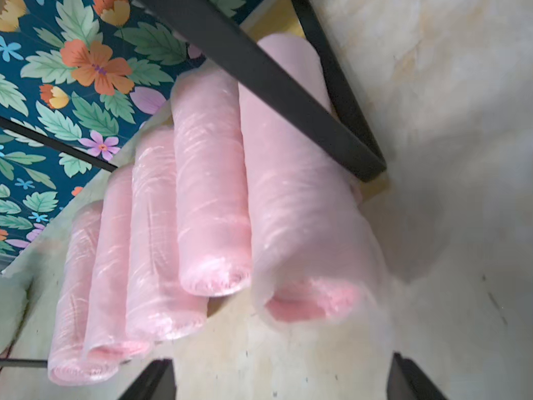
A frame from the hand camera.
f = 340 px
Seen from the wrist camera, if the arm fetches the stickered pink roll at pixel (73,370) and brings it back to the gripper's starting point, is the trip back a move to the left?
Answer: No
If the camera photo were rotated 360 degrees, which side of the stickered pink roll at pixel (73,370) would the pale pink roll at pixel (212,184) appear on: right or left?
Answer: Right
To crop the stickered pink roll at pixel (73,370) out of the photo while keeping the pale pink roll at pixel (212,184), which edge should you trim from: bottom or top?
Answer: Bottom
